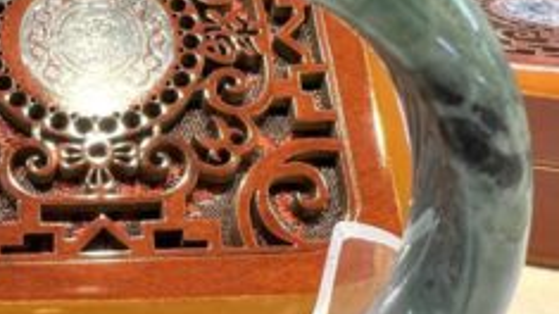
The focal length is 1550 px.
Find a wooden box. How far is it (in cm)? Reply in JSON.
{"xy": [103, 181], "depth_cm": 20.1}
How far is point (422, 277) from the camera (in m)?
0.155
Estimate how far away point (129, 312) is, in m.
0.190
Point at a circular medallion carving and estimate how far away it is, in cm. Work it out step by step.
Location: (96, 44)
Opposite edges: (20, 36), (174, 51)
Span in the image = √((174 - 20)² + (51 - 36)²) = 155 px
Actual span ≈ 2.1 cm
Distance from the camera = focal length × actual span / span in the image = 1550 × 2.1 / 155 = 21.0 cm
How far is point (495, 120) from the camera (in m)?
0.145
